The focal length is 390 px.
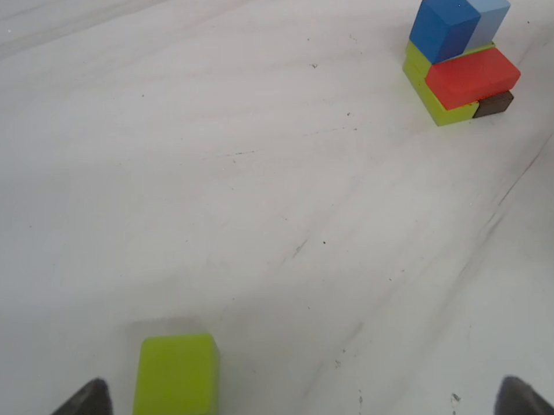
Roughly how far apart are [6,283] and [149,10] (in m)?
0.23

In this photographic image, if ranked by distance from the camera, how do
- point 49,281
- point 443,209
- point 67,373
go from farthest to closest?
point 443,209
point 49,281
point 67,373

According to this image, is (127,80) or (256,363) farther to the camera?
(127,80)

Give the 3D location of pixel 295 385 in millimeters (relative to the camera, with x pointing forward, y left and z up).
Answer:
(197, -10, -80)

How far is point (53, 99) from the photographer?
281 millimetres

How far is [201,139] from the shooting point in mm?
267

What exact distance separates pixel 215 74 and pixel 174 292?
15.9 centimetres

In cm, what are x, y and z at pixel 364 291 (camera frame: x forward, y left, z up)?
(21.9, -5.0, -4.3)

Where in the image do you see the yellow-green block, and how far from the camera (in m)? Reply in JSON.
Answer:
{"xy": [176, 379], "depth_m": 0.170}

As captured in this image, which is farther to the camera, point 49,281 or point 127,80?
point 127,80

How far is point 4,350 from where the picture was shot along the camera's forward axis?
0.670ft

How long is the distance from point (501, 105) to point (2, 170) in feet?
1.11

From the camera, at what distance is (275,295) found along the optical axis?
21.8cm

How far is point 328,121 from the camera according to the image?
0.912ft

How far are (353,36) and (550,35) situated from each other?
187 millimetres

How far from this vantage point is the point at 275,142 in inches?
10.54

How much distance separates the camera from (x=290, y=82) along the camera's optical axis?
295 mm

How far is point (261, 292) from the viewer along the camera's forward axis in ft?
0.72
